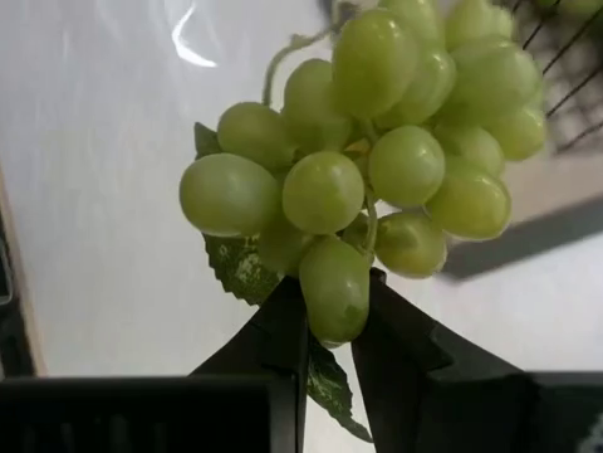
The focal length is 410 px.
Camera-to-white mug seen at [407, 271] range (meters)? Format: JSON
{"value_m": null}

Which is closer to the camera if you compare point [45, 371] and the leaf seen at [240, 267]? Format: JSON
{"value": "leaf seen at [240, 267]"}

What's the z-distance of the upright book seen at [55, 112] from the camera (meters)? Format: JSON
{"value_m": null}

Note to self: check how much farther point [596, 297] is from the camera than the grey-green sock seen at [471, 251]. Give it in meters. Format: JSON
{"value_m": null}

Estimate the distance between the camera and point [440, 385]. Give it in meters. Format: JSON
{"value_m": 0.055}

